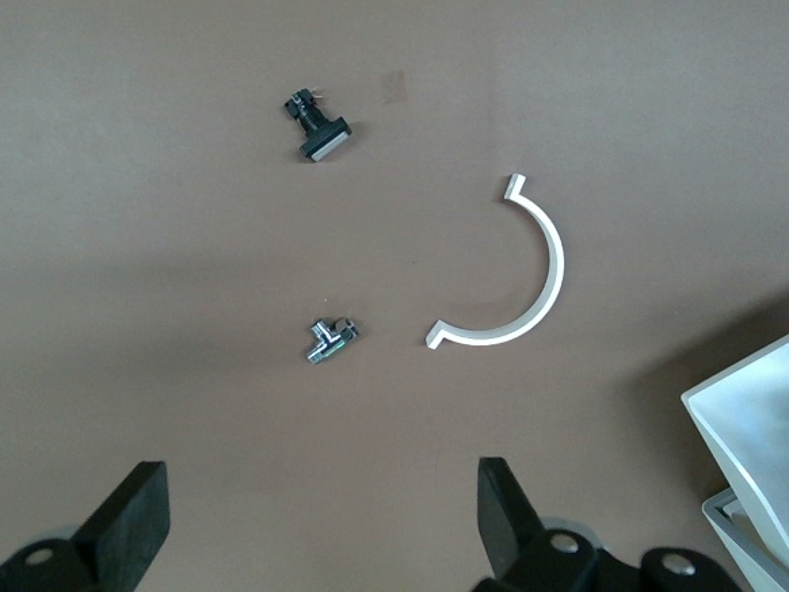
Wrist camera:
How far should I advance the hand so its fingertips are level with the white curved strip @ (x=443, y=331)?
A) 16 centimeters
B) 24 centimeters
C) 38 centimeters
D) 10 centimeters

C

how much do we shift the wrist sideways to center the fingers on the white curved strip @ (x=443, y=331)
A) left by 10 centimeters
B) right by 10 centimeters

B

